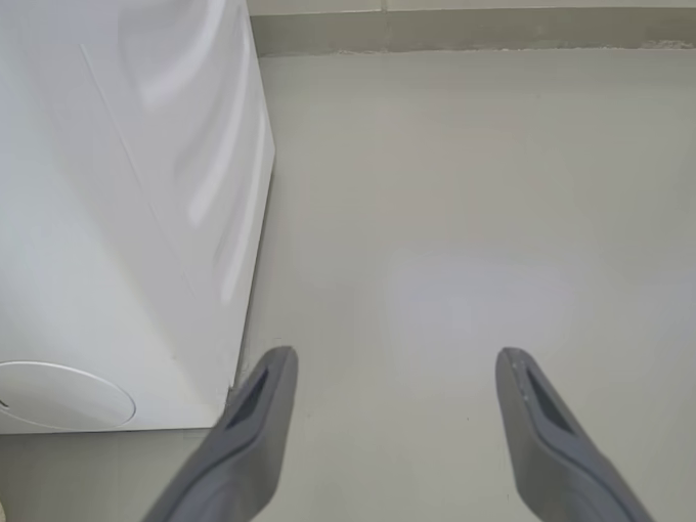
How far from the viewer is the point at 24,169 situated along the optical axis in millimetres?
219

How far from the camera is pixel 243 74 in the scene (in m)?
0.495

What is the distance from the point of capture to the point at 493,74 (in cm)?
83.4

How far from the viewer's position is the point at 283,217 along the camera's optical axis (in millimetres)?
598

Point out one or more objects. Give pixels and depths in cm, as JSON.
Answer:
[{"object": "washing machine", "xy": [32, 169], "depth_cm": 22.0}]

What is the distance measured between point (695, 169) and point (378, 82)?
18.72 inches

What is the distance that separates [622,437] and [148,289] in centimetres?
36.5

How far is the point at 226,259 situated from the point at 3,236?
18.4cm

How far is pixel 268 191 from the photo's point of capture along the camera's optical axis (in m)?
0.604

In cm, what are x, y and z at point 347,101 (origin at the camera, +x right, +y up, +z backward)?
(-0.1, 24.2, -78.8)

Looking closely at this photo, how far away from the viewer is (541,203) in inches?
23.46

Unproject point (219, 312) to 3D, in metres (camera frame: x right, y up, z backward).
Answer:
(-0.099, -0.040, -0.397)

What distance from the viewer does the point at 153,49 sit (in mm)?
287

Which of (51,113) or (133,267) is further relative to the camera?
(133,267)

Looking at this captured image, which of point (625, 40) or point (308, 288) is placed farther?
point (625, 40)

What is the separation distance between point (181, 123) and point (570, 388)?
1.195 feet

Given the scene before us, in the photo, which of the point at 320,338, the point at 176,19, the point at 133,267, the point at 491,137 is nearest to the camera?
the point at 133,267

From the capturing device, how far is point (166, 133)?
30.3cm
